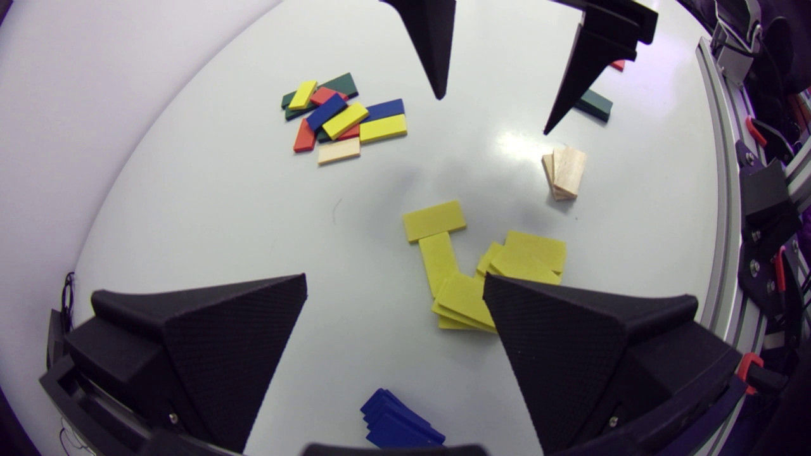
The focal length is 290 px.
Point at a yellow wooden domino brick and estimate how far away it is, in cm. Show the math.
Location: (387, 127)
Edges: (360, 133), (406, 123)
Size in pixels = √((406 - 360)² + (133 - 123)²) = 47 px
True size ≈ 4.2 cm
Depth = focal length × true size / size in pixels = 290 × 4.2 / 47 = 25.9 cm
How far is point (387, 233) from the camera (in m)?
0.210
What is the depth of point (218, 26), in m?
0.481
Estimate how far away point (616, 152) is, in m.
0.190
